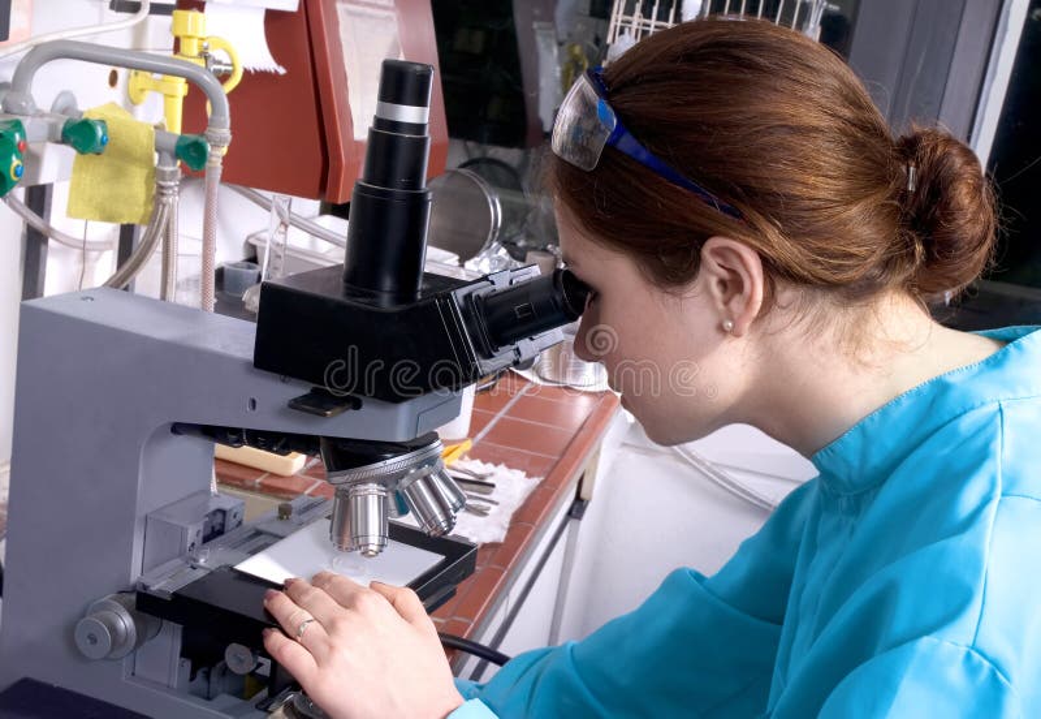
width check, the yellow cloth at pixel [116, 172] vs 0.2 m: is it wider
=> No
Do you think the black cable at pixel [474, 649] or the objective lens at pixel [359, 519] is closer to the camera?
=> The objective lens
Work out how far the yellow cloth at pixel [116, 172] is from the camera's viewpoint. Answer in metres.
=> About 1.39 m
